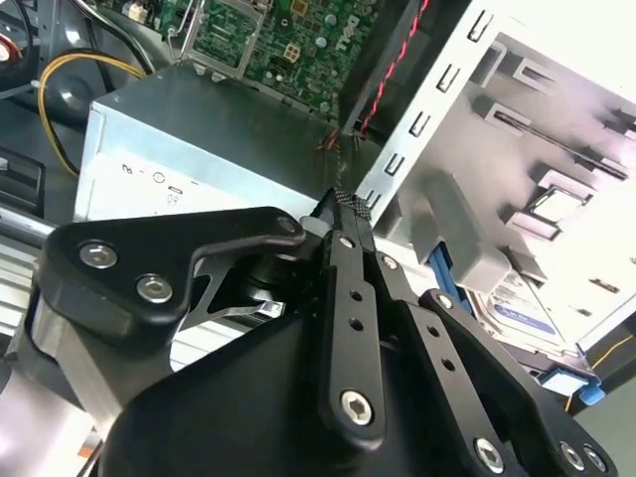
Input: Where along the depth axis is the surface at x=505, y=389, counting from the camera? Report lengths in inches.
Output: around 3.7 inches
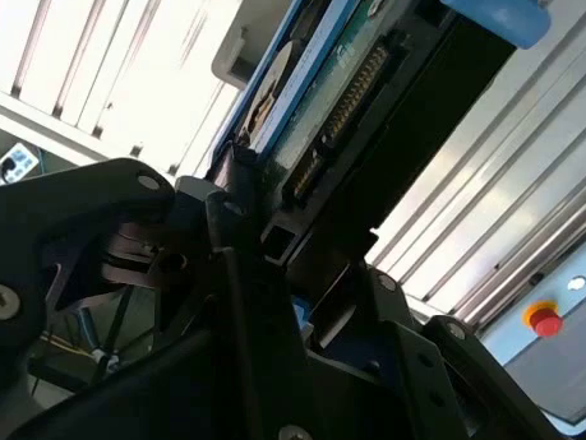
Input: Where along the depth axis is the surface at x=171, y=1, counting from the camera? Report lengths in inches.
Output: around 16.5 inches
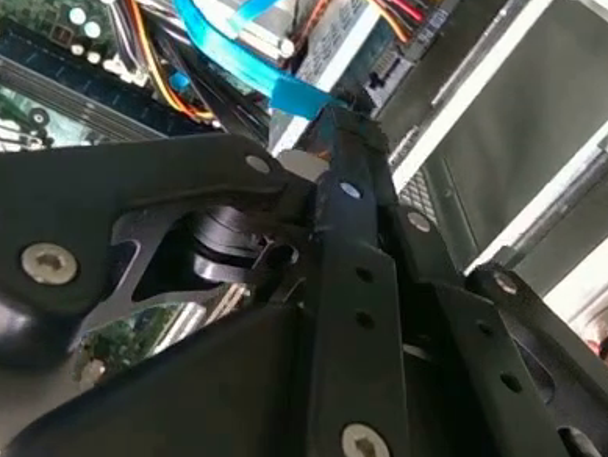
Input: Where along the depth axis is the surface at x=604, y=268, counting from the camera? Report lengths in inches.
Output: around 17.4 inches
